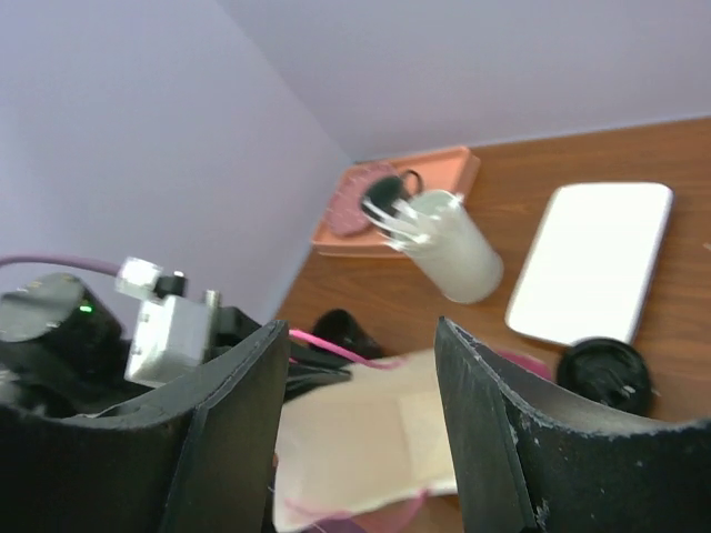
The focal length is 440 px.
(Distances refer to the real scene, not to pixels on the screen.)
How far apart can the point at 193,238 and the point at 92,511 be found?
87.9 centimetres

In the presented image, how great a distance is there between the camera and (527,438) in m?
0.065

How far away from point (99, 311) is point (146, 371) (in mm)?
77

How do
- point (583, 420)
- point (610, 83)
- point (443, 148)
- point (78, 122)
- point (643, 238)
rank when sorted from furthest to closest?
1. point (443, 148)
2. point (78, 122)
3. point (610, 83)
4. point (643, 238)
5. point (583, 420)

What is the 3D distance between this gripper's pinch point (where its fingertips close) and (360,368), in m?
0.229

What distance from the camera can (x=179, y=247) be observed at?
2.770ft

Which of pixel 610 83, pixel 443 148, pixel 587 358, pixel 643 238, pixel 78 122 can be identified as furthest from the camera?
pixel 443 148

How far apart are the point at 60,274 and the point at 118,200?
542mm

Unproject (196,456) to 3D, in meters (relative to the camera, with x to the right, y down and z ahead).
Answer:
(-0.026, 0.029, 0.068)

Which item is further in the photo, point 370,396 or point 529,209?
point 529,209

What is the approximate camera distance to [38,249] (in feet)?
2.247

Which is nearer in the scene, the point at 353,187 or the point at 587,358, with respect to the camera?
the point at 587,358

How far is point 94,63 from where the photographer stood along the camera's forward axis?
71.8 cm

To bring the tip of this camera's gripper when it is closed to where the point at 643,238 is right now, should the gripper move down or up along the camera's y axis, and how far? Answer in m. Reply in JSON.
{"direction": "up", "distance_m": 0.062}

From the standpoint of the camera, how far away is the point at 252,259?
0.963 metres

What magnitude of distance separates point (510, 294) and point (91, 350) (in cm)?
53.6

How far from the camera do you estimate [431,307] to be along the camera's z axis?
72.6 centimetres

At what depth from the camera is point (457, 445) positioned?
0.113 m

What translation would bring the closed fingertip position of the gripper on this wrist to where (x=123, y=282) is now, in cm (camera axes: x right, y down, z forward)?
(-13.9, -1.2, 10.5)

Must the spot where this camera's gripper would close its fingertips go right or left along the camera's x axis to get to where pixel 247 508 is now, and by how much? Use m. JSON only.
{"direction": "left", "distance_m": 0.025}

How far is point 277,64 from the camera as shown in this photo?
0.945 metres

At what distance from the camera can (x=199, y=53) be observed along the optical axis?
2.758 feet

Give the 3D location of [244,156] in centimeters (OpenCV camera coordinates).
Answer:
(-25.4, -25.0, 92.7)

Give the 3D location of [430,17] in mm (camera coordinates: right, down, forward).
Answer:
(104, -404, 683)

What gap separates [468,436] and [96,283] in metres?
0.813

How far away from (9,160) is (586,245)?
33.31 inches

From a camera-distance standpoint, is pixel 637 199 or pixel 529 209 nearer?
pixel 637 199
